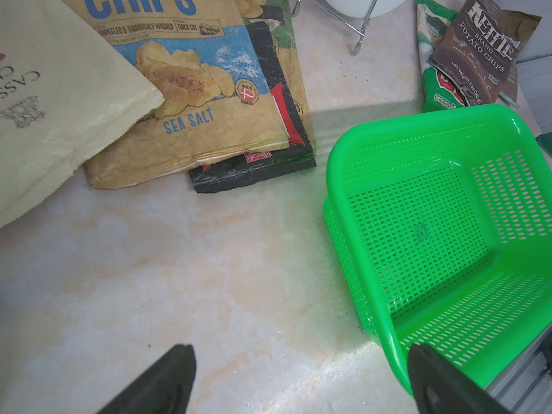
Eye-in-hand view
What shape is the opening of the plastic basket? It is a rectangle with rounded corners.
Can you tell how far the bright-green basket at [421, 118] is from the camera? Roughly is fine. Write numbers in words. Two hundred fifty-seven millimetres.
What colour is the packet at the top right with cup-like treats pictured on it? That packet is brown.
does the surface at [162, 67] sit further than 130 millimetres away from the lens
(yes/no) Yes.
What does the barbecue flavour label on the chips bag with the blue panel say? The label on that bag is not barbecue; it says sea salt.
